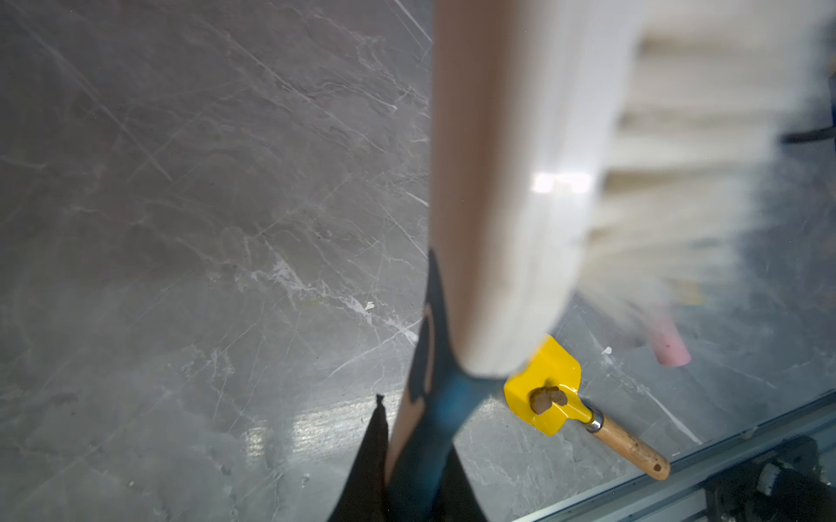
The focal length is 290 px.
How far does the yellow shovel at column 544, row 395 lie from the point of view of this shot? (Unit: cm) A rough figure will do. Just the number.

26

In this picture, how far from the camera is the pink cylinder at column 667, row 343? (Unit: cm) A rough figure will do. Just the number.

28

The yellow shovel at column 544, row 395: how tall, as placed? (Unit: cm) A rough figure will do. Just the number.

3

